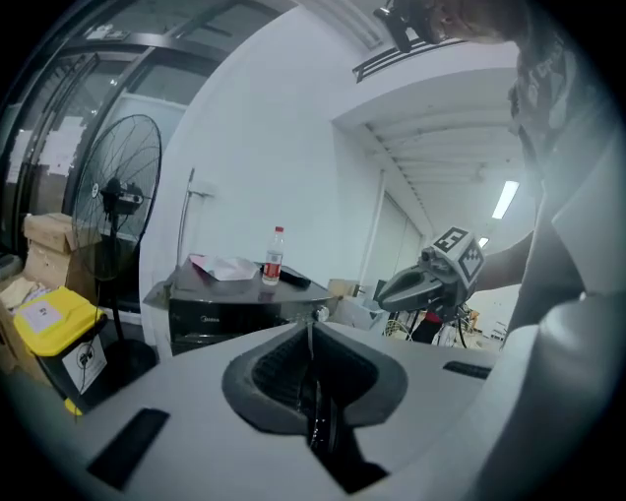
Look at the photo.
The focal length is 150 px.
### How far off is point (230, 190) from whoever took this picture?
Looks like 0.902 meters.

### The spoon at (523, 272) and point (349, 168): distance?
The camera can't see the spoon from here.

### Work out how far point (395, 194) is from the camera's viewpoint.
Depth: 2.314 meters.

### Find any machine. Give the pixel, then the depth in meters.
(224, 308), 0.327 meters

